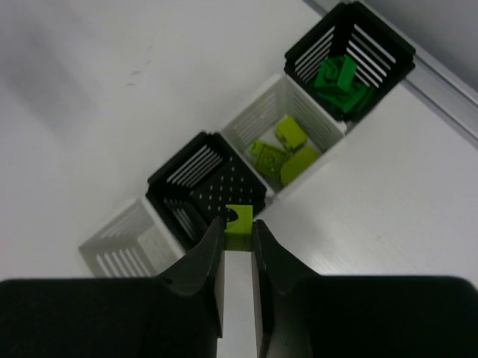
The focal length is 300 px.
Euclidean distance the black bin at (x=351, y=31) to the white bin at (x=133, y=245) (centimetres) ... 32.6
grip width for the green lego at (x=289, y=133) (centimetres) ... 2.7
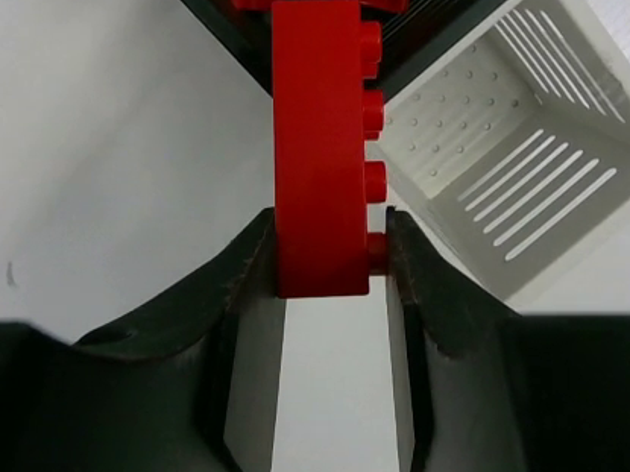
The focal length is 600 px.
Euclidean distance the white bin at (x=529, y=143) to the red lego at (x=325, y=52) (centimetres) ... 16.5
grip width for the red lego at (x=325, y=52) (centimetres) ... 1.9
